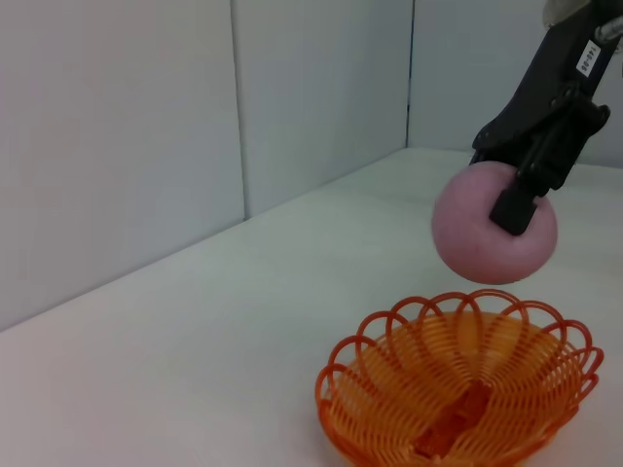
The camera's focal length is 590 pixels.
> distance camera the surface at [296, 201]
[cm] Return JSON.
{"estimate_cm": 68}
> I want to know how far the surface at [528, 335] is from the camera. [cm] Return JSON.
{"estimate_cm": 36}
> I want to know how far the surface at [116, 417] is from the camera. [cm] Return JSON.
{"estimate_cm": 34}
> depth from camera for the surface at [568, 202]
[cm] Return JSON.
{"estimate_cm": 65}
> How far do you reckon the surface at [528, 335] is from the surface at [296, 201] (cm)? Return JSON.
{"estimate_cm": 37}
